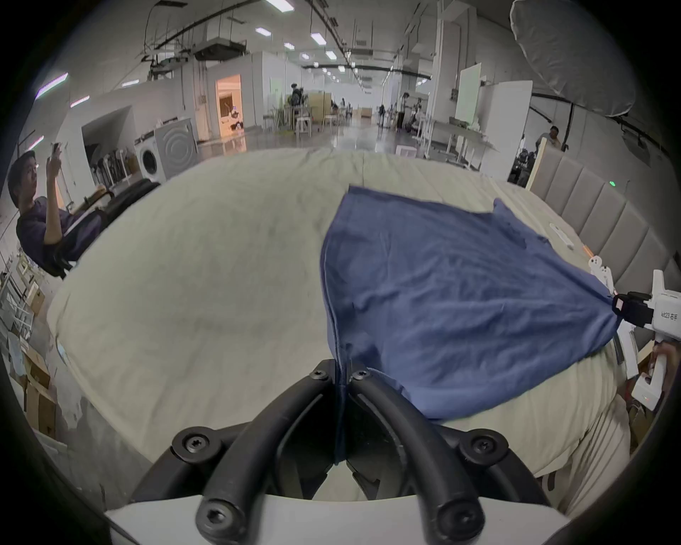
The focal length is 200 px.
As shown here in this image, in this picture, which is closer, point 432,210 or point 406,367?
point 406,367

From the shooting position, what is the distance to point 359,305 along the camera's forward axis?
8.84 inches

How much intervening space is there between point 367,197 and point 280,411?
42.9cm

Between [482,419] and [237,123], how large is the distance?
8140 mm

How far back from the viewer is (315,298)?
0.23 metres

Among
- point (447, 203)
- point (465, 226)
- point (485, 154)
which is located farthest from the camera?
point (485, 154)

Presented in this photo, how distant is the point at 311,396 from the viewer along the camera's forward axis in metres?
0.07

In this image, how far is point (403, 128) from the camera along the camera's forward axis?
5.45 m

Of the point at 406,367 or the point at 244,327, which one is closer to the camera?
the point at 406,367

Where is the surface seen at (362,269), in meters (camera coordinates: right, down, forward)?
(0.029, -0.006, 0.272)

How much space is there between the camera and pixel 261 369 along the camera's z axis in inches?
6.76

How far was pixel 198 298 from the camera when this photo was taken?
0.22m

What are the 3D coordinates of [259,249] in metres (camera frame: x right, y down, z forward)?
(-0.124, -0.037, 0.293)

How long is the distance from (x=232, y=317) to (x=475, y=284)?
327 millimetres

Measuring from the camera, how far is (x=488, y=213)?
43.5 centimetres

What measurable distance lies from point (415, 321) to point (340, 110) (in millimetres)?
7623

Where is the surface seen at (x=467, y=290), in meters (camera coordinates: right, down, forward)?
(0.174, 0.024, 0.244)

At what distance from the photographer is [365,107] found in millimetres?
5292

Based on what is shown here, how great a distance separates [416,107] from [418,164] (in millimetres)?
7007

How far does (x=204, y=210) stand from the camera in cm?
38.9

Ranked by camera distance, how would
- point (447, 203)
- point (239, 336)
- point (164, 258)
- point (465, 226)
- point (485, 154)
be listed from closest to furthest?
point (239, 336) < point (164, 258) < point (465, 226) < point (447, 203) < point (485, 154)

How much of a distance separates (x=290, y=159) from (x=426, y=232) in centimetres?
60.4

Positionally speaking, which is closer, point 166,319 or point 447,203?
point 166,319
